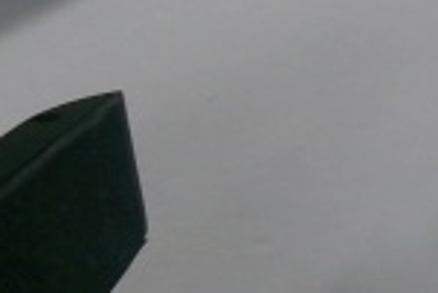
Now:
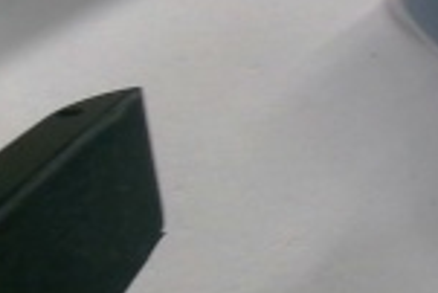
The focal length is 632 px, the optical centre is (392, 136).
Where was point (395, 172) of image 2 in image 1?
[222, 211]
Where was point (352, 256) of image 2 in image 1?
out of view
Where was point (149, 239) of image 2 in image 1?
on the gripper
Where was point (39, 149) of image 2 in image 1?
on the gripper
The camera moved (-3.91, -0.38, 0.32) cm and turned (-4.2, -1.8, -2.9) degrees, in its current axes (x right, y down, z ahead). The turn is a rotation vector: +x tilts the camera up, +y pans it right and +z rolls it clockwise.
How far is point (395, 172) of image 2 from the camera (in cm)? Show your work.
Same point in image 1: (222, 211)
Lens distortion: small
With the camera's turn undone = (222, 211) rotated by (4.2, 1.8, 2.9) degrees = (242, 156)
Parallax in x = 242 - 395 = -153 px
Pixels from centre = 242 - 392 = -150 px
Depth = (focal length * move right - pixels from centre * move ahead) / parallax = (632 * (-3.91) - (-150) * 0.32) / (-153) = (-2471.12 - (-48)) / (-153) = -2423.12 / (-153) = 15.8 cm
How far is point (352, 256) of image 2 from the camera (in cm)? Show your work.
Same point in image 1: out of view, so can't triangulate
Estimated depth ~ 14.5 cm
